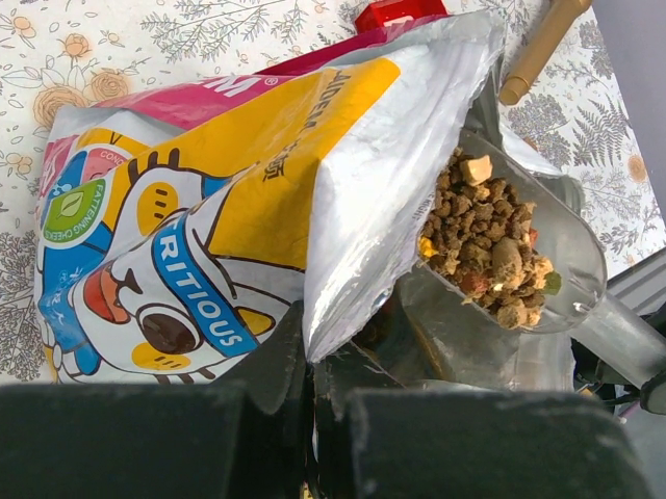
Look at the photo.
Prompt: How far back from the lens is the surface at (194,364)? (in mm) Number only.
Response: 174

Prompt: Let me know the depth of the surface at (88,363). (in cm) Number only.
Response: 20.8

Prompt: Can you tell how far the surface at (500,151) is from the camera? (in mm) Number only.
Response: 190

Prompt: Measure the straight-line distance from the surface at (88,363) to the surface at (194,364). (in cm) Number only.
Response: 7.1

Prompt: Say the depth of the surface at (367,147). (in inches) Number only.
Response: 4.8

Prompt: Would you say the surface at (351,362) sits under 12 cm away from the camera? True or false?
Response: True

